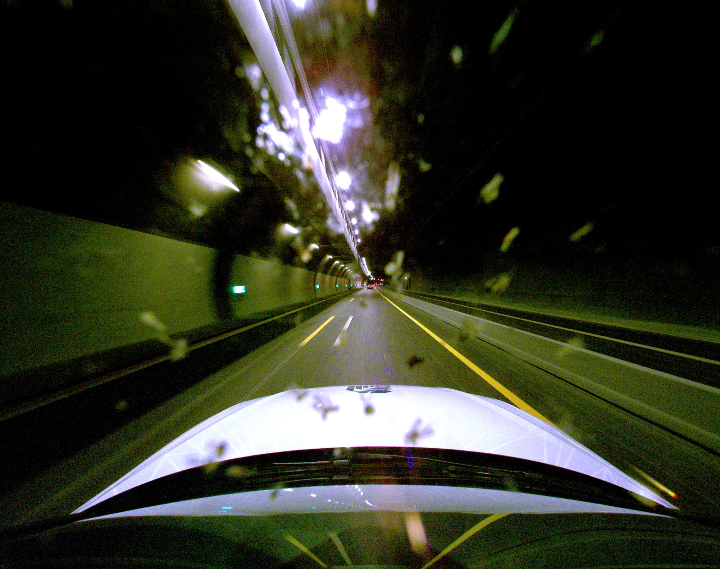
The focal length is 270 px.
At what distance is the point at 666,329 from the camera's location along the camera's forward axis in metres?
8.01

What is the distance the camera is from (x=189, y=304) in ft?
31.6

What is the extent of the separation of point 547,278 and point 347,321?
40.4ft

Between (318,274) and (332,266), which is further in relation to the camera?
(332,266)

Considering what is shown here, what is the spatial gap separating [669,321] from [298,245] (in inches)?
771

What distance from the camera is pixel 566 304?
13998 millimetres

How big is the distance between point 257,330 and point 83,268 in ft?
15.1

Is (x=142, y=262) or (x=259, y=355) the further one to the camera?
(x=142, y=262)

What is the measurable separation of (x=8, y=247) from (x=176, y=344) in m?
3.38

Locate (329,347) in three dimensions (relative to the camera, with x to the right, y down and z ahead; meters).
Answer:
(-0.87, 1.57, 6.69)

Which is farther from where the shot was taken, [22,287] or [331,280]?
[331,280]

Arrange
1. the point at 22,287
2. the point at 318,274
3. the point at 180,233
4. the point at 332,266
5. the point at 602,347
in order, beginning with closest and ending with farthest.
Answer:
the point at 22,287 → the point at 602,347 → the point at 180,233 → the point at 318,274 → the point at 332,266

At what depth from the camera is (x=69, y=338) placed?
567cm

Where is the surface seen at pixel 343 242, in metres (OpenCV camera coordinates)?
(-1.85, -3.41, 22.83)

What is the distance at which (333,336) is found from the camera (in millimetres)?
8052

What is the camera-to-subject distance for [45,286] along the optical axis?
5.38 m

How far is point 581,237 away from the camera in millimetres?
12680

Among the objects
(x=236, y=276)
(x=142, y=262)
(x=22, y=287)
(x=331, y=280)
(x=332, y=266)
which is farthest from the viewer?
(x=331, y=280)

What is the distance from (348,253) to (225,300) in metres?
19.8

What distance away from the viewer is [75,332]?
5.81 metres

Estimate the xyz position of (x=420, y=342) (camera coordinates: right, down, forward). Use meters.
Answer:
(1.44, 1.52, 6.97)

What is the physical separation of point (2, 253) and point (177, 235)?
13.4ft

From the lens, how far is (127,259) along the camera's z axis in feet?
23.4
